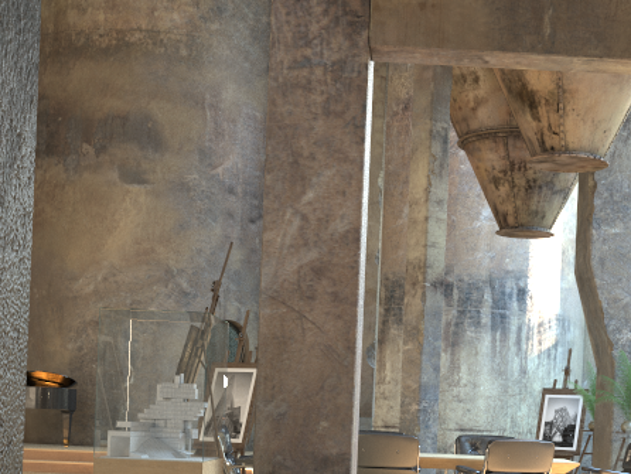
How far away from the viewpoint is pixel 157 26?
22251 mm

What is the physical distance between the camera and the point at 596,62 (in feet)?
26.3

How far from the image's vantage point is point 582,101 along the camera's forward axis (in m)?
12.2

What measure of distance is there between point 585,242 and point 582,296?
2.97 ft

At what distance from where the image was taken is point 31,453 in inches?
754

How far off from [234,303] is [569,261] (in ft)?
19.7

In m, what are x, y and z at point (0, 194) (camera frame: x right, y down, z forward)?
(-0.27, -0.03, 1.15)

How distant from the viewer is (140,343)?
1813 inches

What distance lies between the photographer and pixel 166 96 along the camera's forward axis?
2210 centimetres

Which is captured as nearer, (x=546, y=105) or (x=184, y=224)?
(x=546, y=105)

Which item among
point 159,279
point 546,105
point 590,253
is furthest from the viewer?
point 159,279

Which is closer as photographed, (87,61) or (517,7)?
(517,7)

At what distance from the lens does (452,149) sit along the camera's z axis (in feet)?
70.6

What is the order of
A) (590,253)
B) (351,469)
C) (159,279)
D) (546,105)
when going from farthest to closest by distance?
(159,279) → (590,253) → (546,105) → (351,469)

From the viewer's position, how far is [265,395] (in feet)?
25.5

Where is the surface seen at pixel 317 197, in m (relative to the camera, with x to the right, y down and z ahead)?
(0.02, -0.24, 7.92)

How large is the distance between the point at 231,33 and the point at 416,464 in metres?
14.1

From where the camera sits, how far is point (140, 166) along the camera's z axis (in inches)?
862

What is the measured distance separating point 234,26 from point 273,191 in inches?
597

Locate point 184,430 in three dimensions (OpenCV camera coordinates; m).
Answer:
(-2.96, 4.37, 28.23)

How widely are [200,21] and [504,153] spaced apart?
7.60 m

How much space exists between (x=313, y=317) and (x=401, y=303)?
13637 mm
